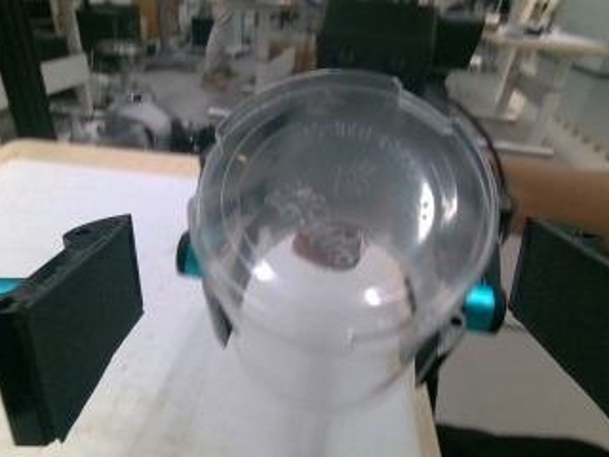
[INFO] the surface at [143, 322] depth beyond the surface at [141, 387] (mm): 49
[INFO] range to the surface at [132, 92] (mm): 2670
[INFO] the surface at [61, 42] distance from lens (mm): 2341
[INFO] farther target (the surface at [4, 419], the surface at [96, 162]): surface at [96, 162]
[INFO] distance camera to the surface at [40, 84] (mm): 1171
[INFO] range the surface at [143, 322] to the surface at [4, 419] (mm): 104
[INFO] dist the surface at [96, 162] to the surface at [141, 387] (mm): 416
